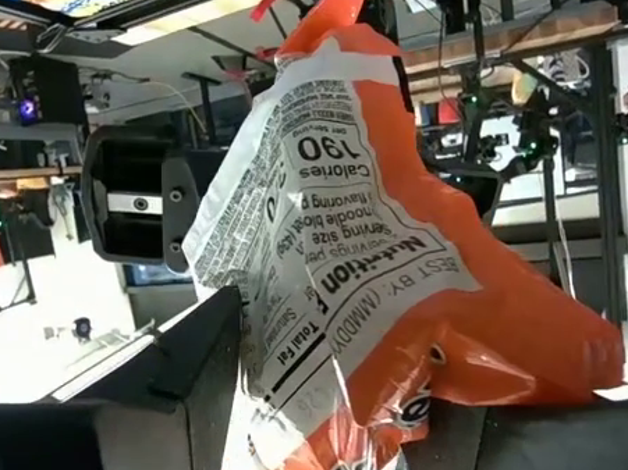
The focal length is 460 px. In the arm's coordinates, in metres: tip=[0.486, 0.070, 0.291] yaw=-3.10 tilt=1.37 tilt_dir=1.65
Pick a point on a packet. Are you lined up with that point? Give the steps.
Packet: pixel (386, 264)
Going straight down, the gripper lands at: (280, 123)
Error right in the picture ≈ 0.013 m
Error up in the picture ≈ 0.027 m (measured parallel to the ground, though from here the point appears below the landing spot)
Picture right, in the arm's axes = (cos(yaw), sin(yaw)) = (cos(-3.10), sin(-3.10)) = (-0.999, -0.042)
Picture up, in the arm's axes = (-sin(yaw), cos(yaw)) = (0.042, -0.999)
Move = error right × picture right + error up × picture up = 0.013 × (-0.999, -0.042) + 0.027 × (0.042, -0.999) = (-0.012, -0.028) m
New position = tip + move = (0.486, 0.070) + (-0.012, -0.028) = (0.474, 0.042) m
Length of the move = √((-0.012)² + (-0.028)²) = 0.030 m
Lined up (within 0.02 m)? 0.030 ≥ 0.02, so no
